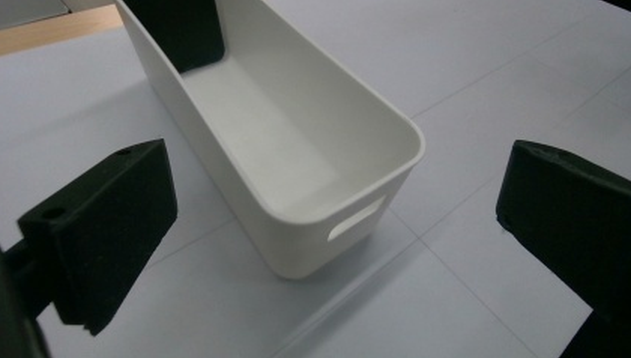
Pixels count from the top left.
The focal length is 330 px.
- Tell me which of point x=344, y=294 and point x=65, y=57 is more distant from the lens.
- Point x=65, y=57.
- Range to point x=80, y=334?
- 0.188 m.
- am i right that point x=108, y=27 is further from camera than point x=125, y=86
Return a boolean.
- True
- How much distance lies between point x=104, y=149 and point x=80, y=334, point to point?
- 0.146 m.
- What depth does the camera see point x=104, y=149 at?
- 0.269 m.
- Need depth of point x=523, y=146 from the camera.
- 0.080 m.
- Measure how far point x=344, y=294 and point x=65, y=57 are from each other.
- 0.367 m.
